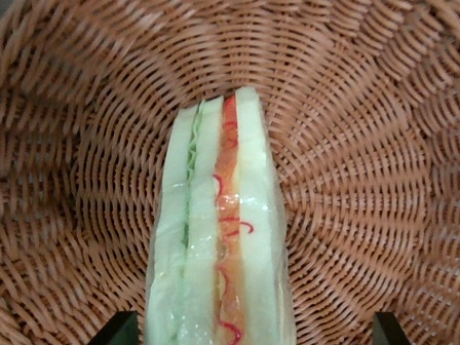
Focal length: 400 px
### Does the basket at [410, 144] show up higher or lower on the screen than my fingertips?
higher

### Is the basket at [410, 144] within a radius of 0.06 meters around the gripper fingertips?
no

